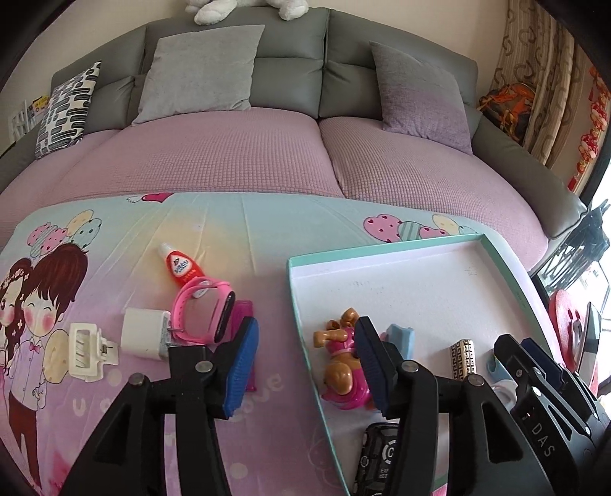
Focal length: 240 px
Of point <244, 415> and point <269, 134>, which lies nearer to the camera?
point <244, 415>
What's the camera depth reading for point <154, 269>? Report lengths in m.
0.214
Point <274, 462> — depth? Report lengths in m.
0.125
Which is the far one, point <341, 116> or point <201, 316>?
point <341, 116>
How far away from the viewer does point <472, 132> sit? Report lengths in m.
0.745
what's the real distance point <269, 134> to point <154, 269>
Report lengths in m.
0.405
